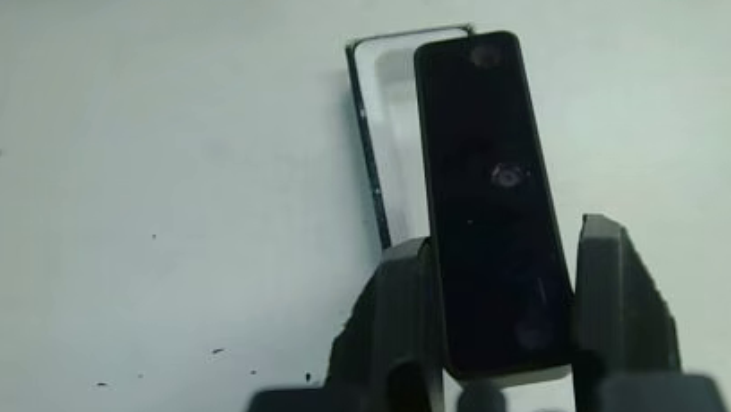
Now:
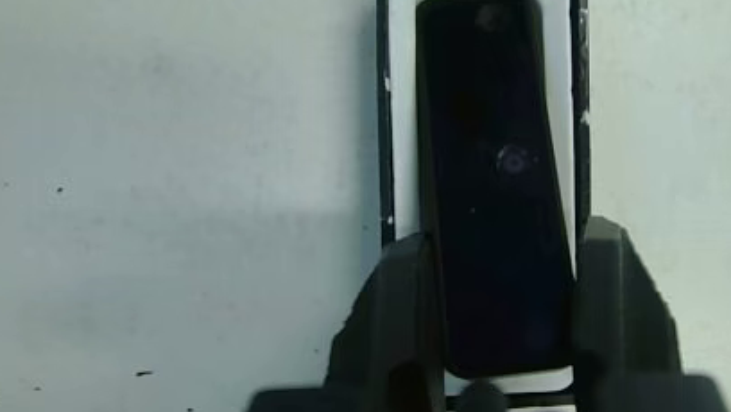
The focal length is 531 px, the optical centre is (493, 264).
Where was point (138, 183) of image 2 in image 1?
[205, 221]
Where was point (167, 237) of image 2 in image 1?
[227, 252]
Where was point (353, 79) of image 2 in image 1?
[341, 131]
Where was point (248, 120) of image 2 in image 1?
[275, 169]
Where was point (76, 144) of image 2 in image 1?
[161, 205]
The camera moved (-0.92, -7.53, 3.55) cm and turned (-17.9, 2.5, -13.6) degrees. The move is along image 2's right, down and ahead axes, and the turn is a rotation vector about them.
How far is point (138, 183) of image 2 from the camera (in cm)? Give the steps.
In image 1: (205, 221)
Lens distortion: small
Without the rotation = (205, 221) rotated by (17.9, -2.5, 13.6) degrees = (185, -40)
Parallax in y = -40 - 183 = -223 px
Pixels from centre = -40 - 264 = -304 px
Depth = (focal length * move down - pixels from centre * move ahead) / parallax = (531 * (-7.53) - (-304) * 3.55) / (-223) = (-3998.43 - (-1079.2)) / (-223) = -2919.23 / (-223) = 13.1 cm
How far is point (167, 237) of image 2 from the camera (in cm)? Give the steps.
In image 1: (227, 252)
Lens distortion: small
Without the rotation = (227, 252) rotated by (17.9, -2.5, 13.6) degrees = (207, 4)
Parallax in y = 4 - 237 = -233 px
Pixels from centre = 4 - 264 = -260 px
Depth = (focal length * move down - pixels from centre * move ahead) / parallax = (531 * (-7.53) - (-260) * 3.55) / (-233) = (-3998.43 - (-923)) / (-233) = -3075.43 / (-233) = 13.2 cm
